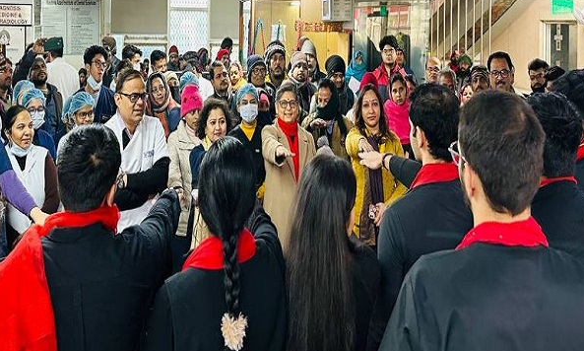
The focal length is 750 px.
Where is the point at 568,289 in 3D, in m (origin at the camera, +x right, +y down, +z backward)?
(0.60, 0.25, -1.62)

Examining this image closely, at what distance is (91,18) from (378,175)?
12.6 meters

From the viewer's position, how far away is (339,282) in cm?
218

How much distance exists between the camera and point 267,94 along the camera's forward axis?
6.92 meters

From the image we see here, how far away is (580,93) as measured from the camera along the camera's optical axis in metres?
3.12

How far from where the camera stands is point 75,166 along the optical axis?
6.87ft

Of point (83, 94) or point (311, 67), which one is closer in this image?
point (83, 94)

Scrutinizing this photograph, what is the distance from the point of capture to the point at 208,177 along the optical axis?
2172 mm

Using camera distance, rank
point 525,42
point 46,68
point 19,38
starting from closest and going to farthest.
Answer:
point 46,68, point 19,38, point 525,42

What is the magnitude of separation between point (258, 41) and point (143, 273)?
11862 mm

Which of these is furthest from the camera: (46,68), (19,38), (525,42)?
(525,42)

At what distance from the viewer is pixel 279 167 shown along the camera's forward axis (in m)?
4.77

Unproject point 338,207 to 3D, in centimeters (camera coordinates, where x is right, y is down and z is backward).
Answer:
(14, 10, -223)

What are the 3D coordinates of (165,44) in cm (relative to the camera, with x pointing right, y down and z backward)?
(-323, -334, -1901)

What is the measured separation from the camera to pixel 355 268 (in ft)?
7.37

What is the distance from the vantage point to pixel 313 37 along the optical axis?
13787 mm

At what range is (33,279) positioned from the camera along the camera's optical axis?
1957 millimetres

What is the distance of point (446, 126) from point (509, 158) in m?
0.99

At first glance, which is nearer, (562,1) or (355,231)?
(355,231)

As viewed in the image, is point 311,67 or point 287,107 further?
point 311,67

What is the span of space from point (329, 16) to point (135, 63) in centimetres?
349

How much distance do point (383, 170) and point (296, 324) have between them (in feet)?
8.37

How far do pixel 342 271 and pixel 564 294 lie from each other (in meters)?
0.71
